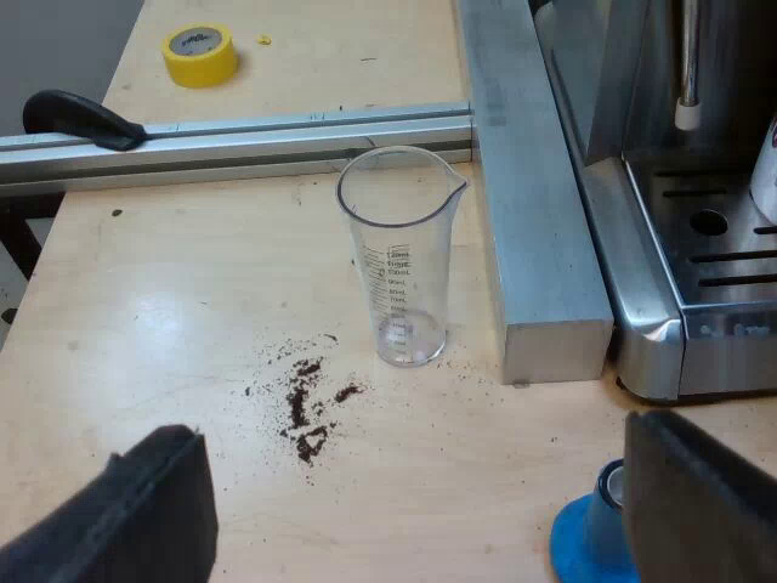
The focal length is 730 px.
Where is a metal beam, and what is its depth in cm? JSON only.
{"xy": [539, 182], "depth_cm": 41.4}
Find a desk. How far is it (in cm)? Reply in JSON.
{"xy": [146, 316], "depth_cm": 43.1}
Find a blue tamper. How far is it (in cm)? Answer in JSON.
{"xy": [580, 547], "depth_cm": 30.3}
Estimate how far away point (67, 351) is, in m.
0.418
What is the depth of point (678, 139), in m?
0.404
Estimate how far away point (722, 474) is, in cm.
9.2
